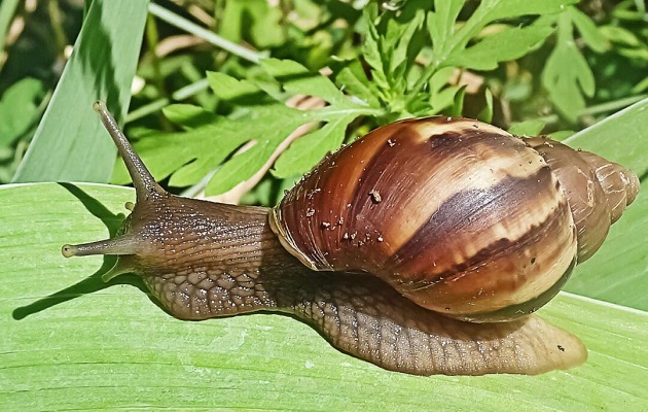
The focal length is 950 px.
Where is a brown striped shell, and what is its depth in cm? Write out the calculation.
Pixel: (456, 213)
Edge pixels: (274, 213), (619, 213)
Apparent size = 619 - 274 = 345 px
Physical size ≈ 7.0 cm
Depth = focal length × physical size / apparent size = 950 × 7.0 / 345 = 19.3 cm
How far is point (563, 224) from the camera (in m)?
0.19
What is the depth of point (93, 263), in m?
0.20
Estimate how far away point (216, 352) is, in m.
0.19
